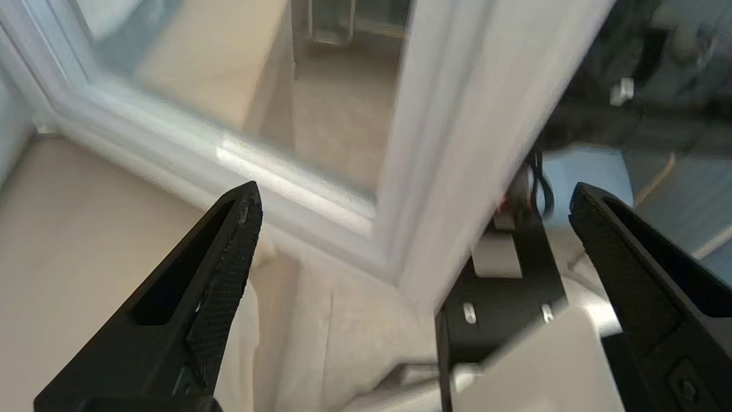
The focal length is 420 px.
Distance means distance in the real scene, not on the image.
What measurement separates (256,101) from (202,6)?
19.7 cm

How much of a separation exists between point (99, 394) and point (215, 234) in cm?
4.6

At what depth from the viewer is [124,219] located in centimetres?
36.0

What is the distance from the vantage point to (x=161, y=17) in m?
0.514

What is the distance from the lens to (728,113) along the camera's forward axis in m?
0.433

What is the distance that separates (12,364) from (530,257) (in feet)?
1.605

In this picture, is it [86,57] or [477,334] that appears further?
[477,334]

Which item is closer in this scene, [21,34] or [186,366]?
[186,366]

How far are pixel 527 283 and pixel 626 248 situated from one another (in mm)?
413

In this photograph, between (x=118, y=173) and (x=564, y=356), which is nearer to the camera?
(x=564, y=356)

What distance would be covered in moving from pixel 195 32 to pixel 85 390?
0.562m

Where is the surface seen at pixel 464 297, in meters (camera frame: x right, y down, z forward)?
(0.109, 0.101, 0.458)

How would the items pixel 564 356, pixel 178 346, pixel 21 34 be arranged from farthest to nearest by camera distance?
1. pixel 21 34
2. pixel 564 356
3. pixel 178 346

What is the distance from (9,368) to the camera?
0.280 metres

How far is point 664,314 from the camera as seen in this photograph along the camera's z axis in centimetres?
8.3

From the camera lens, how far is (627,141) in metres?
0.451

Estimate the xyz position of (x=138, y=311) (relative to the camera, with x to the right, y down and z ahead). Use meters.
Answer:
(-0.046, 0.021, 0.085)

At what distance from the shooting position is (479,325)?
0.440 m

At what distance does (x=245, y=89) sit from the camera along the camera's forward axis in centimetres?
48.3

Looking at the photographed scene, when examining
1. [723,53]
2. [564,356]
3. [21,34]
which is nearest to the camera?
[564,356]

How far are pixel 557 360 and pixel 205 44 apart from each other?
0.517 m

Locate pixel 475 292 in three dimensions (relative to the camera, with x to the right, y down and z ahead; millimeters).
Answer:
(123, 96, 464)

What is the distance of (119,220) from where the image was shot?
0.359m
